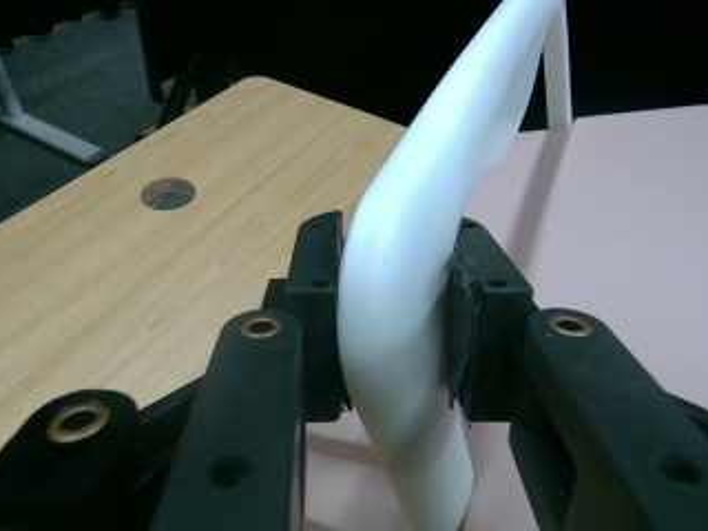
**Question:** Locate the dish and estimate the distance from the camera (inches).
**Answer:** I can't tell, because I don't see any dish.

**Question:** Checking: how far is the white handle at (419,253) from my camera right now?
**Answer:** 3.4 inches.

